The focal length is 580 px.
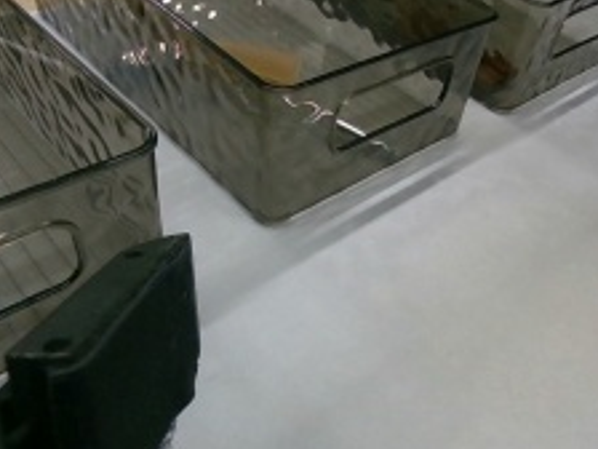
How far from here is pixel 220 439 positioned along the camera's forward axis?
0.206 meters

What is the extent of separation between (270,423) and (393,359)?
56 mm

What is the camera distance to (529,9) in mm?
322

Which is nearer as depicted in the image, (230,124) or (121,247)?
(121,247)

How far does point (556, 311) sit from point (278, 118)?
5.97 inches

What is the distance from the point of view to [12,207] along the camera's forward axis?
6.95 inches

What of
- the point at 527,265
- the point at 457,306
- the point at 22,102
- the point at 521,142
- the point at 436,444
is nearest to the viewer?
the point at 436,444

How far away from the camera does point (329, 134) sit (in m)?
0.265

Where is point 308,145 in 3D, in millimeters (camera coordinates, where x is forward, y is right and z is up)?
(260, 5, 35)

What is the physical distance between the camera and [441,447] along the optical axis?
20.7 centimetres

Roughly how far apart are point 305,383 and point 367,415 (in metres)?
0.026

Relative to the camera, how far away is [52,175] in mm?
293

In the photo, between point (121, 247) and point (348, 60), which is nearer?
point (121, 247)

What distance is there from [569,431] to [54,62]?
252 millimetres

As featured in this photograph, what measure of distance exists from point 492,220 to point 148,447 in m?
0.249

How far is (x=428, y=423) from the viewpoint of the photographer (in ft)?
0.700

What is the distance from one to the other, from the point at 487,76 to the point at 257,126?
0.191 m

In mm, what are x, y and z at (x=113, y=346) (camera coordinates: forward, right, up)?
(72, -22, -14)

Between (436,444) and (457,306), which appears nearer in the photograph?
(436,444)

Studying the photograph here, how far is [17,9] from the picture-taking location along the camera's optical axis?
0.843 feet

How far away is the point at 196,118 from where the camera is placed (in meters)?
0.288

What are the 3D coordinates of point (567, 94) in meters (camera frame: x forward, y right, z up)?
(0.395, 0.192, 0.093)

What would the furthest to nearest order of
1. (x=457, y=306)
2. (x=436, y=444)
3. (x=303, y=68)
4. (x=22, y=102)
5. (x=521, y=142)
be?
(x=303, y=68) → (x=521, y=142) → (x=22, y=102) → (x=457, y=306) → (x=436, y=444)
